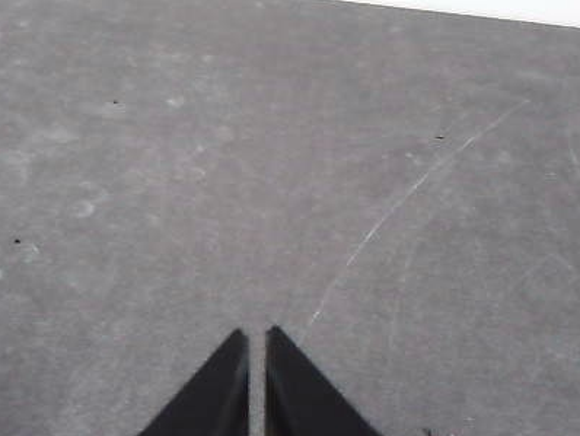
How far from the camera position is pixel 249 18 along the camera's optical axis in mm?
613

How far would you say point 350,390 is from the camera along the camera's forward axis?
0.270 metres

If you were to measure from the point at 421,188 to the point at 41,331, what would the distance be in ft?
0.779

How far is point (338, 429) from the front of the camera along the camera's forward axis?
0.086m

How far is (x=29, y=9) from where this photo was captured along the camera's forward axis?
55.0 centimetres

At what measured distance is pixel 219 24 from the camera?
587 mm

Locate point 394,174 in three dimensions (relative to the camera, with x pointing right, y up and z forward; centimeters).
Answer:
(6.5, 2.8, 41.5)

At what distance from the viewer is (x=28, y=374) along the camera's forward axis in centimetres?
25.1

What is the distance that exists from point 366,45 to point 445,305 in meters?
0.336

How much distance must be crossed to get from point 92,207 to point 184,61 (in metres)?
0.207

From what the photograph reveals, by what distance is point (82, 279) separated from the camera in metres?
0.297

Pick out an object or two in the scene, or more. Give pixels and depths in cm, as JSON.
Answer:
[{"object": "long pale scratch", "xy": [413, 190], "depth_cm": 40.2}]

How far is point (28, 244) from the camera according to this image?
31.0 centimetres

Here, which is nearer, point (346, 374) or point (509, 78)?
point (346, 374)

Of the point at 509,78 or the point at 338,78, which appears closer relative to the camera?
the point at 338,78

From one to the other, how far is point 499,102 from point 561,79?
0.099m

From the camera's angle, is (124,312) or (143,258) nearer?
(124,312)

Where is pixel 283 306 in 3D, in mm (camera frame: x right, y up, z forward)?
(-3, -41, 303)
